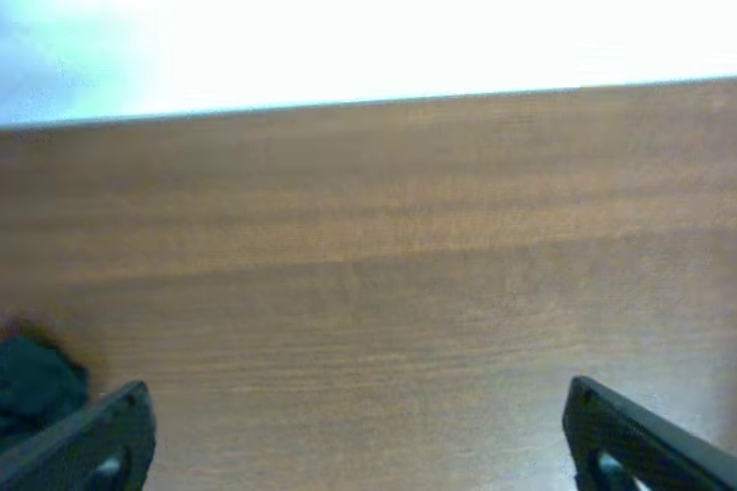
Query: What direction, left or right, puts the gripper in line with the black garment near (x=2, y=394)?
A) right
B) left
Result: B
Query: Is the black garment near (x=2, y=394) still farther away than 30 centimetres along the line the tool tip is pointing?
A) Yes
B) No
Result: B
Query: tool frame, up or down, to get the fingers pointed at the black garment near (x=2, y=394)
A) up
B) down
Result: B
